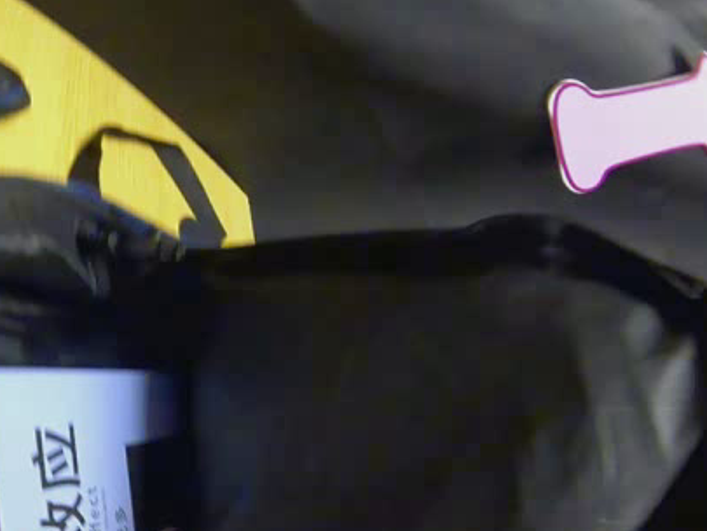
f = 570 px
range to the point at <330, 121> = 49.6 centimetres
distant one of the point at <192, 46>, the point at <386, 117> = The point at <386, 117>
camera range to the point at <461, 98> = 48.2 centimetres
closer one (the point at <269, 144>, the point at <135, 11>) = The point at <135, 11>
dist the point at <234, 46> to the point at <461, 98> = 20.2 centimetres
the point at <234, 46> range from camera = 40.4 centimetres
the point at <386, 117> to the point at <135, 11> straight line = 23.4 centimetres
